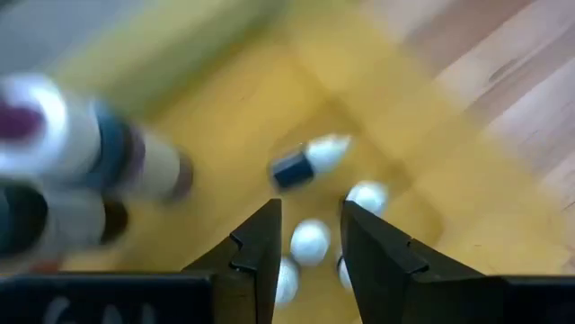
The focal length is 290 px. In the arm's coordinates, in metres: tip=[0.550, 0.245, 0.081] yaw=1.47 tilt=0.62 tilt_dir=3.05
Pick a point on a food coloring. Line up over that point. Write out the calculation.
Food coloring: pixel (309, 241)
Where the gripper would land: (308, 225)
Error right in the picture: about 0.000 m
Error up in the picture: about -0.009 m
Picture right, in the arm's axes = (cos(yaw), sin(yaw)) = (cos(1.47), sin(1.47)) = (0.101, 0.995)
Picture up, in the arm's axes = (-sin(yaw), cos(yaw)) = (-0.995, 0.101)
Move = error right * picture right + error up * picture up = 0.000 * (0.101, 0.995) + (-0.009) * (-0.995, 0.101) = (0.009, -0.001) m
New position = tip + move = (0.550, 0.245) + (0.009, -0.001) = (0.559, 0.244) m
Length of the move = sqrt(0.009^2 + (-0.001)^2) = 0.009 m
Lined up already (within 0.02 m)? 0.009 < 0.02, so yes
